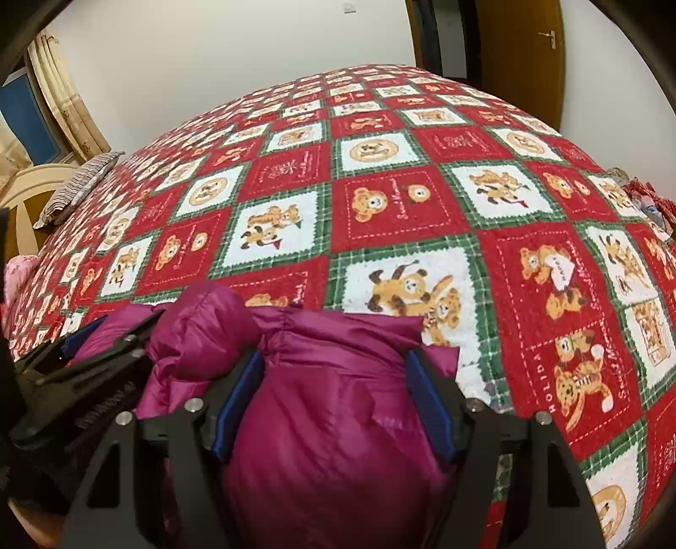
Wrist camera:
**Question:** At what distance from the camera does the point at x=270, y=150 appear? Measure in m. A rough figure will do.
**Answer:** 0.28 m

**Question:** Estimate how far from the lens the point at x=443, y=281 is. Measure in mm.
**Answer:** 127 mm

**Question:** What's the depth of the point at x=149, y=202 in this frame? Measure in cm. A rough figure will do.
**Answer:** 30 cm

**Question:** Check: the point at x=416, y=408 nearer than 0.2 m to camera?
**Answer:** Yes

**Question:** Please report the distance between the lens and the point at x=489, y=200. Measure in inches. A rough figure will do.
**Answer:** 6 in

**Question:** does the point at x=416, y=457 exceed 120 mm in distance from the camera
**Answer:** No

